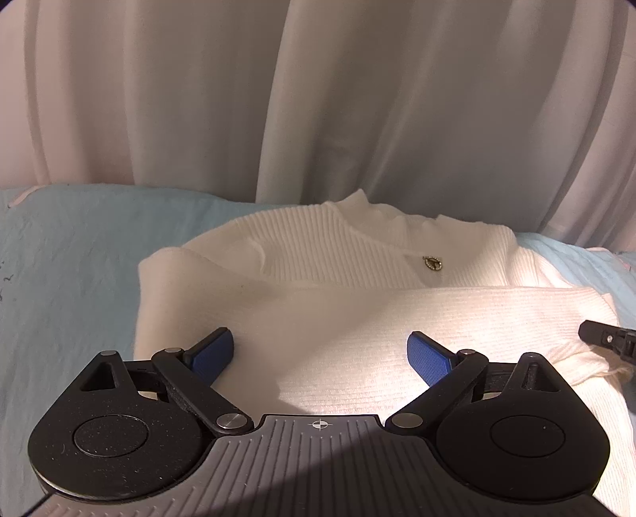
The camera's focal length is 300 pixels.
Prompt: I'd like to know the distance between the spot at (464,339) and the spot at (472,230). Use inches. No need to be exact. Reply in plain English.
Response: The actual distance between the spot at (464,339) and the spot at (472,230) is close to 6 in.

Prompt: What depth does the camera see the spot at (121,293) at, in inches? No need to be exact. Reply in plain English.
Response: The z-distance from the camera to the spot at (121,293) is 7 in.

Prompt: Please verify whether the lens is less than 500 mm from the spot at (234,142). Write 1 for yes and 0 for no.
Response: 1

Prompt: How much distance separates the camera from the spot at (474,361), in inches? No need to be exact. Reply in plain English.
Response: The spot at (474,361) appears at a camera distance of 3 in.

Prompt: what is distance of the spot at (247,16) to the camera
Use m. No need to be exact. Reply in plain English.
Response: From the lens, the spot at (247,16) is about 0.22 m away.

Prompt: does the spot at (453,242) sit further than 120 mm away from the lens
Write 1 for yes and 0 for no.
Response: 1

